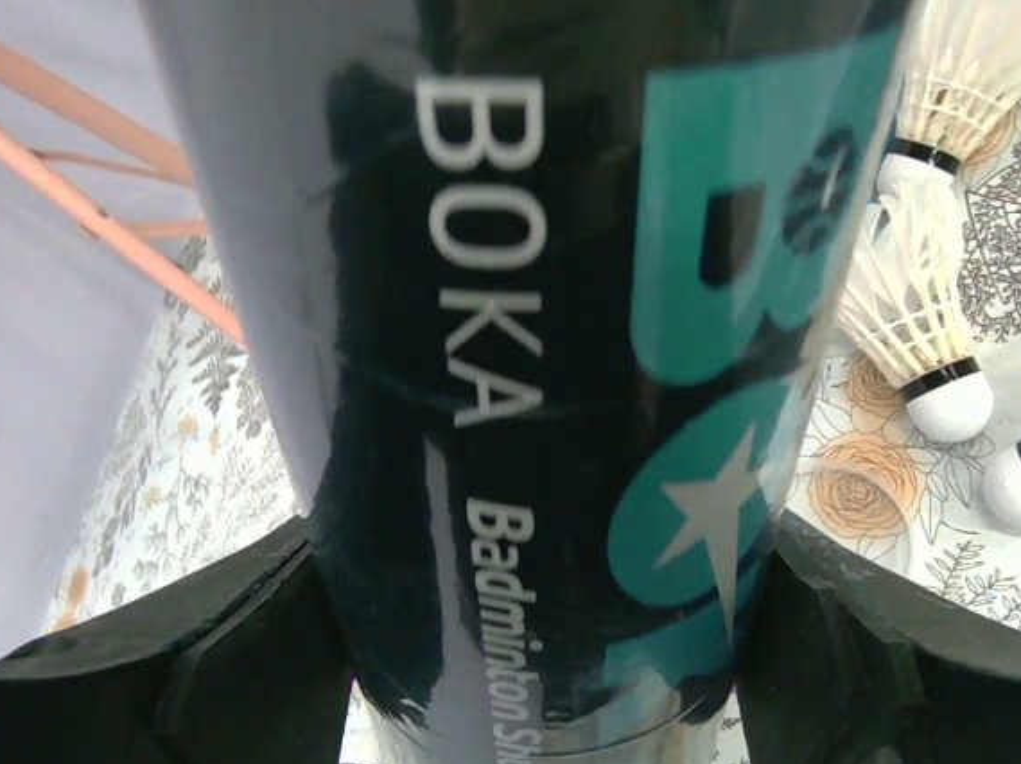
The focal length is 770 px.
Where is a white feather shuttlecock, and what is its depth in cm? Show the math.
Location: (905, 327)
Edges: (888, 195), (929, 437)
Apparent size = √((929 − 888)² + (437 − 195)²) = 245 px
True size ≈ 8.2 cm
Depth = focal length × true size ÷ apparent size = 770 × 8.2 ÷ 245 = 25.8 cm
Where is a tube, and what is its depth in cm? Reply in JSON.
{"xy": [535, 162], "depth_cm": 5.6}
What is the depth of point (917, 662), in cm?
7.4
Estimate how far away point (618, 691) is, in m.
0.097
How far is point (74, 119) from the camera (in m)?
0.429
